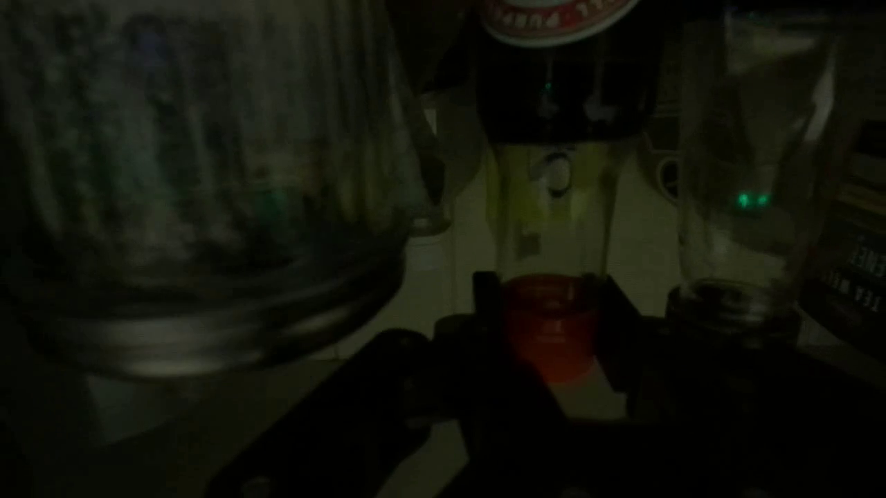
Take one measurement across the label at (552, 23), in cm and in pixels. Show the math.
Physical size ≈ 3.0 cm
Opposite edges: (482, 23), (614, 23)
Size in pixels = 614 - 482 = 132 px
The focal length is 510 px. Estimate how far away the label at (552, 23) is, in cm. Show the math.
Depth = focal length · physical size / size in pixels = 510 · 3.0 / 132 = 11.6 cm
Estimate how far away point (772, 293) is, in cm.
16.0
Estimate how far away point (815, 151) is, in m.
0.137
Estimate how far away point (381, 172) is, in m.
0.104
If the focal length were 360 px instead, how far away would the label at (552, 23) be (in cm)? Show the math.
Depth = focal length · physical size / size in pixels = 360 · 3.0 / 132 = 8.2 cm
